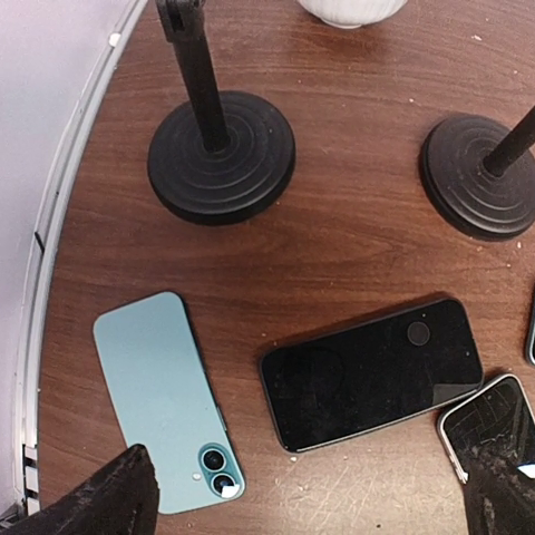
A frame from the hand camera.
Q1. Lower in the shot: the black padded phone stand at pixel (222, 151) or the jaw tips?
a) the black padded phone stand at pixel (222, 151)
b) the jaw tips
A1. b) the jaw tips

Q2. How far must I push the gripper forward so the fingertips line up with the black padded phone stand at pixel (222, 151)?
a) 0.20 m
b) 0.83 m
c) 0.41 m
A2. a) 0.20 m

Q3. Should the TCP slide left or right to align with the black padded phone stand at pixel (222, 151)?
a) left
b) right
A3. a) left

